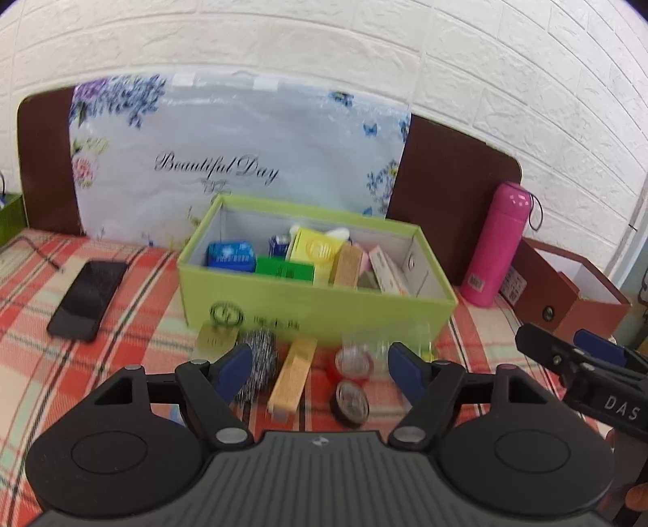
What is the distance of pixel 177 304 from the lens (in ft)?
1.058

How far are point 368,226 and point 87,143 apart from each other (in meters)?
0.427

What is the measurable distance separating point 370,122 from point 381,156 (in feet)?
0.155

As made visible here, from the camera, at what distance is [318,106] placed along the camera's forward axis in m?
0.322

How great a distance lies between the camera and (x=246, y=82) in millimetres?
300

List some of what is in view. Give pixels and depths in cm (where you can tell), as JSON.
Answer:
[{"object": "plaid-covered desk", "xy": [134, 307], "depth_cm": 30.1}, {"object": "tan carton", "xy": [292, 374], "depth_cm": 25.3}, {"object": "steel-wool scourer", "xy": [259, 358]}]

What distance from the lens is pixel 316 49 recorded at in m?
0.297

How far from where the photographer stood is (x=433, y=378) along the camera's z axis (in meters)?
0.102

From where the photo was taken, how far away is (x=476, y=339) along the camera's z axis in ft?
1.214

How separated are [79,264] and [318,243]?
1.131 feet

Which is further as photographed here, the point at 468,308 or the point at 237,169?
the point at 468,308

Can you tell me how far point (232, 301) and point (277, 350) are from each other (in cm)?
7.1

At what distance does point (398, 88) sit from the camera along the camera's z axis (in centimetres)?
33.0

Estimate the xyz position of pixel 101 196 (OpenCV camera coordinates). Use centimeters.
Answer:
(-33.0, -11.8, 35.7)

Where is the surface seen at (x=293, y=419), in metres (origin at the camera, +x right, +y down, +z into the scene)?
(-0.024, 0.129, 0.246)

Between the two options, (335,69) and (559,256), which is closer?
(335,69)

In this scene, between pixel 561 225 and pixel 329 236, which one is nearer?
pixel 329 236

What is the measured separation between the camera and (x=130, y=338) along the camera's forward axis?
26.8 centimetres
